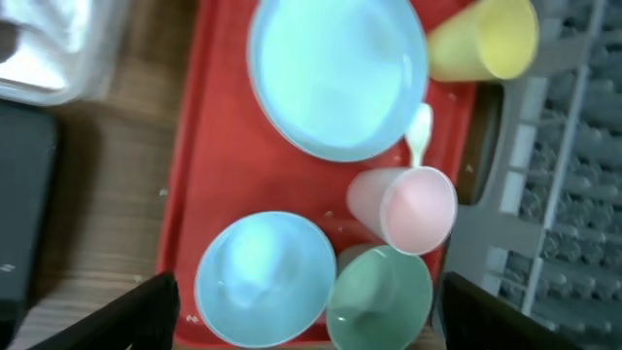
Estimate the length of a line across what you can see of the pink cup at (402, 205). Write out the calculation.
True span: about 7.2 cm
Endpoints: (402, 168), (402, 252)
Span in pixels = 252 - 168 = 84 px
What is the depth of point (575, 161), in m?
0.431
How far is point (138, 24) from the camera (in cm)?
25.5
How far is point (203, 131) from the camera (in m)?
0.277
